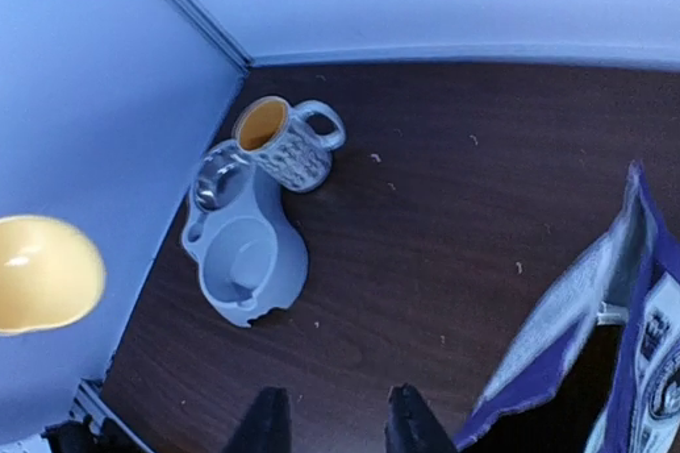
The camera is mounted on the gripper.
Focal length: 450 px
the yellow scoop located at (x=19, y=274) L/R of the fingertips: left
the yellow scoop located at (x=19, y=274) forward offset from fingertips along the gripper's pointing direction: 6.8 cm
